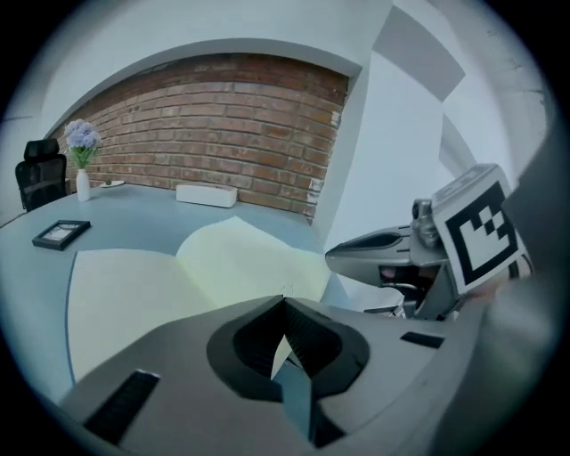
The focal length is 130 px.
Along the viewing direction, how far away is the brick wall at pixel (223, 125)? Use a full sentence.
The brick wall at pixel (223, 125) sits 0.44 metres from the camera.
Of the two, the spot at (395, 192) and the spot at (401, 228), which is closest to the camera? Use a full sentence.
Looking at the spot at (395, 192) and the spot at (401, 228), what sits nearer the lens is the spot at (401, 228).
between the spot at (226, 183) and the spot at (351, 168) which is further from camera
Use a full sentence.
In this photo, of the spot at (226, 183) and the spot at (351, 168), the more distant one is the spot at (226, 183).
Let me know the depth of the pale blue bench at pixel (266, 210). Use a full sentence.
The pale blue bench at pixel (266, 210) has a depth from the camera of 0.54 metres.
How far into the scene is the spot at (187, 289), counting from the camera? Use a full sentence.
The estimated depth of the spot at (187, 289) from the camera is 0.13 metres.
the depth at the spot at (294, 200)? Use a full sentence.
Measured from the camera, the spot at (294, 200) is 0.58 metres away.
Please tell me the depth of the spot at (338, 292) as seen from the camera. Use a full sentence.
Measured from the camera, the spot at (338, 292) is 0.22 metres away.
